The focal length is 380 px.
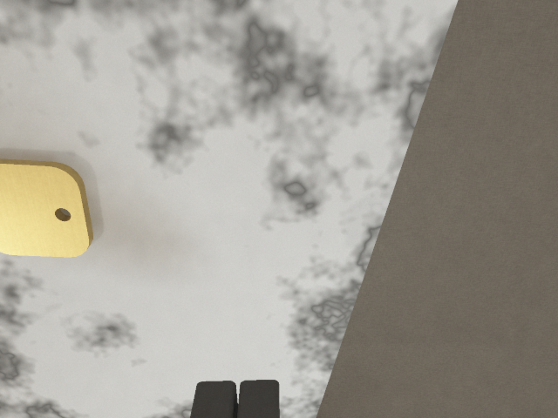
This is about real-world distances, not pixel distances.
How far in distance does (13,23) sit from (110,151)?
0.106 ft

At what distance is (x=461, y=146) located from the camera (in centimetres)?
108.9

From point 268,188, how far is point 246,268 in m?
0.03

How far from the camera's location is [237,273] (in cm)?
11.7

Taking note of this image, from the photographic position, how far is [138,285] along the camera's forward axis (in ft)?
0.39

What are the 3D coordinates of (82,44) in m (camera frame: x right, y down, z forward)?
(-0.043, -0.036, 0.086)

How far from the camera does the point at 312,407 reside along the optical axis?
149 millimetres

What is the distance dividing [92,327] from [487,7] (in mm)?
1113

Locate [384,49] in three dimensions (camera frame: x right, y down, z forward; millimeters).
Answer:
(24, -37, 88)

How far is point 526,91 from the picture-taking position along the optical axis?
1021 mm

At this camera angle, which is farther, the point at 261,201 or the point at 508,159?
the point at 508,159

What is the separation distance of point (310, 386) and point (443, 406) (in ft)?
6.04

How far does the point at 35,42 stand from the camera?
0.09 meters

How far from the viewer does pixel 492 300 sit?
137.1cm

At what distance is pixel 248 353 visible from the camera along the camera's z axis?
0.437 ft
